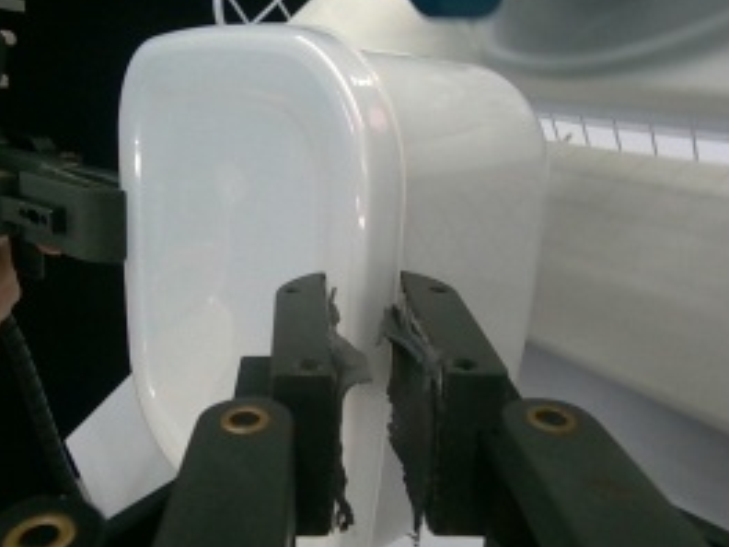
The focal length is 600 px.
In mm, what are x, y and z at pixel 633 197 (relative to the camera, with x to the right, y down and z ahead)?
(168, -48, 396)

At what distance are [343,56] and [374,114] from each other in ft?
0.041

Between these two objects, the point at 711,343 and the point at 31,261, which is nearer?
the point at 31,261

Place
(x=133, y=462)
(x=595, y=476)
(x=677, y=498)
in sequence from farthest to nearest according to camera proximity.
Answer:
(x=133, y=462)
(x=677, y=498)
(x=595, y=476)

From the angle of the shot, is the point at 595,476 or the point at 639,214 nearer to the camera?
the point at 595,476

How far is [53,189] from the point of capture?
0.624 feet

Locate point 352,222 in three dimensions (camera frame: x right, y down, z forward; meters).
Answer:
(-0.002, -0.009, 0.103)

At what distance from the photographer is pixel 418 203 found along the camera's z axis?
0.124 metres

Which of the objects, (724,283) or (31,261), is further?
(724,283)

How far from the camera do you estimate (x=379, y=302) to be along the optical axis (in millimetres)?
107

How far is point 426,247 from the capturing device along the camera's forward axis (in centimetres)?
13.2

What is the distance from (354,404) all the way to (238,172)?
7.2cm

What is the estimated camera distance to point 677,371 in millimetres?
312

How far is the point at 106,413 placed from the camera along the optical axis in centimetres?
53.6

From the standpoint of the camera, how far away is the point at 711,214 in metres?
0.363

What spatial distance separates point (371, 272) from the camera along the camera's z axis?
10.4cm

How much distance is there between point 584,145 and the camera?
448 millimetres

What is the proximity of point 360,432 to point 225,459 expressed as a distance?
0.054m

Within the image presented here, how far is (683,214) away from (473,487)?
1.138 ft

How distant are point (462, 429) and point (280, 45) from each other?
0.078m

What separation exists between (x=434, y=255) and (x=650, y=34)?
0.102 m

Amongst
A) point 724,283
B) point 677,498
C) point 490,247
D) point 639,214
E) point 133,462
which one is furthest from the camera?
point 133,462

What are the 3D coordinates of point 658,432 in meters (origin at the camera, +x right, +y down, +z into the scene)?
(0.147, 0.080, 0.312)
